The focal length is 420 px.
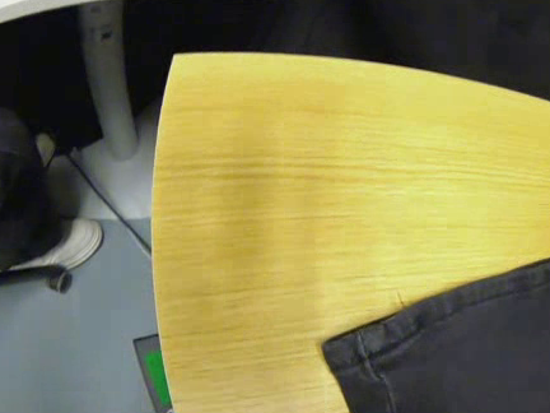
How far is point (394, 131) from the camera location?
23.1cm

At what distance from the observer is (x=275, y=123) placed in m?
0.220

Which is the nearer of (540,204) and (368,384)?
(368,384)

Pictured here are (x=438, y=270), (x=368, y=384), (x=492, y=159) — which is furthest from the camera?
(x=492, y=159)

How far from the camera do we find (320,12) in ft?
2.391

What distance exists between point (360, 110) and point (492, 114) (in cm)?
10.3

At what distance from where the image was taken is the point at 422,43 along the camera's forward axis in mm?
718

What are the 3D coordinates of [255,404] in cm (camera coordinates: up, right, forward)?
(-9.0, -1.3, 15.1)

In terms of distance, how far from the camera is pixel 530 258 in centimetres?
20.5

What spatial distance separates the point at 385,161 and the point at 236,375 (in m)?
0.146

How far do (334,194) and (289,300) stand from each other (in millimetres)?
65

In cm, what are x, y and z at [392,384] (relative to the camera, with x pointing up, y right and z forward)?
(-8.9, 4.9, 15.8)

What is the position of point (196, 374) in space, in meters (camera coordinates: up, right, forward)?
(-0.074, -0.037, 0.155)

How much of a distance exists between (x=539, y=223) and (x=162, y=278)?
220 mm

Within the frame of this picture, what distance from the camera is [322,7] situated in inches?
28.32

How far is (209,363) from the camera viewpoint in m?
0.158

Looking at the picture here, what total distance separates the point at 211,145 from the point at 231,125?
0.017 meters

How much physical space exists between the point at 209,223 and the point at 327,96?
111mm

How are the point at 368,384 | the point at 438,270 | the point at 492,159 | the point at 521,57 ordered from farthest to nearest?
the point at 521,57
the point at 492,159
the point at 438,270
the point at 368,384

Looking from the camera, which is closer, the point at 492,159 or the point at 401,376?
the point at 401,376

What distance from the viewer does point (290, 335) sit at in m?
0.168

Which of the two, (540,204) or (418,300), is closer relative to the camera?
(418,300)

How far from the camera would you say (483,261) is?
0.650ft
